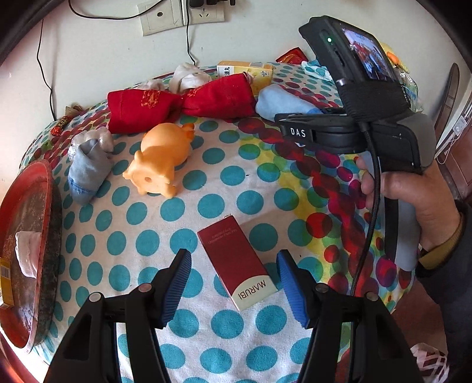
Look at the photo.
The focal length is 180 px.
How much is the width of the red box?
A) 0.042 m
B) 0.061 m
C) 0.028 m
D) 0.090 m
C
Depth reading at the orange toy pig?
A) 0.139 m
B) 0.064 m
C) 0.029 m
A
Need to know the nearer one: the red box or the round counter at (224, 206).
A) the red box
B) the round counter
A
